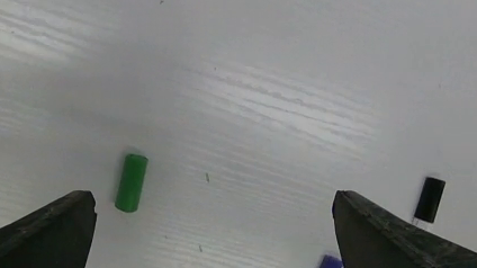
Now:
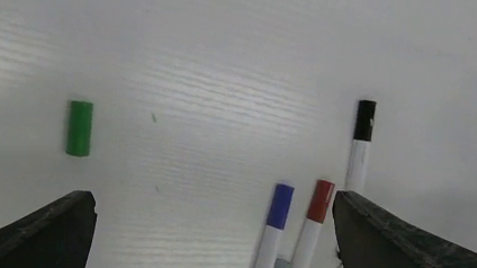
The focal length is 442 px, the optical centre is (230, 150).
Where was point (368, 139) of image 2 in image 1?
[431, 220]
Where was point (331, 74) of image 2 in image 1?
[399, 148]
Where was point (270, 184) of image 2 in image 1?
[317, 254]
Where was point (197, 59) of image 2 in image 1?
[259, 121]
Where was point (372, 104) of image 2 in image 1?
[441, 183]
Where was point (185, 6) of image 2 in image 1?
[254, 67]
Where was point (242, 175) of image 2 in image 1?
[289, 243]
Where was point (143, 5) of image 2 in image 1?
[211, 63]
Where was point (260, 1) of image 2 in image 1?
[334, 67]
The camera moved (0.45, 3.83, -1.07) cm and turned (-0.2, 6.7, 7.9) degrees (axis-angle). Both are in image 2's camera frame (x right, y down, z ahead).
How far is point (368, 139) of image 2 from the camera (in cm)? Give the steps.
In image 1: (431, 220)
Lens distortion: small
Corrected for the turn = (431, 220) rotated by (0.2, -6.7, -7.9) degrees = (379, 192)
Parallax in y = 192 − 139 = 53 px
Pixels from centre = 192 − 150 = 42 px
Depth = (focal length × move down − pixels from centre × move ahead) ÷ parallax = (442 × 3.83 − 42 × (-1.07)) ÷ 53 = (1692.86 − (-44.94)) ÷ 53 = 1737.8 ÷ 53 = 32.8 cm
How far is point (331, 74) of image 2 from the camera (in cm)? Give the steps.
In image 1: (399, 148)
Lens distortion: small
Corrected for the turn = (399, 148) rotated by (0.2, -6.7, -7.9) degrees = (340, 128)
Parallax in y = 128 − 74 = 54 px
Pixels from centre = 128 − 150 = -22 px
Depth = (focal length × move down − pixels from centre × move ahead) ÷ parallax = (442 × 3.83 − (-22) × (-1.07)) ÷ 54 = (1692.86 − 23.54) ÷ 54 = 1669.32 ÷ 54 = 30.9 cm
